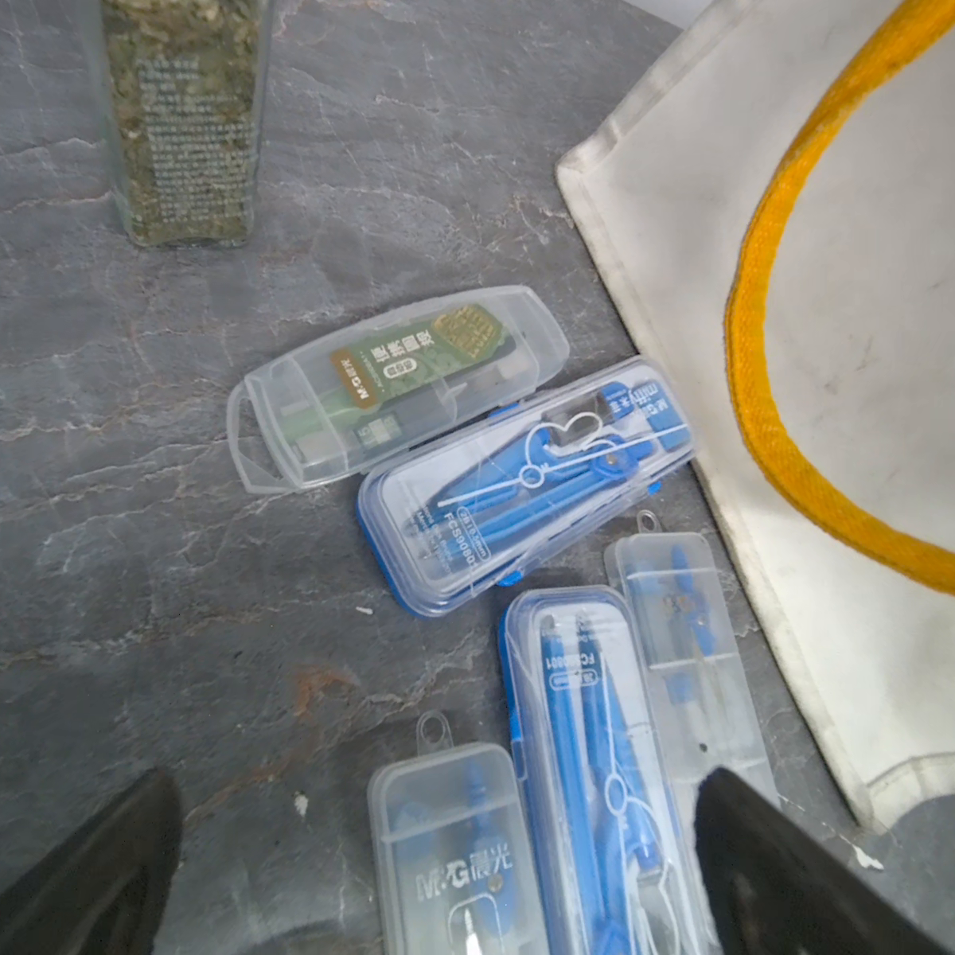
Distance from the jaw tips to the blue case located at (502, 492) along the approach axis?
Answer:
around 10.6 centimetres
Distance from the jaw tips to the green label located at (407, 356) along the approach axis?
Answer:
around 12.6 centimetres
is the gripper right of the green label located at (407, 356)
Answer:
yes
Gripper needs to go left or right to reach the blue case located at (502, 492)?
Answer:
right
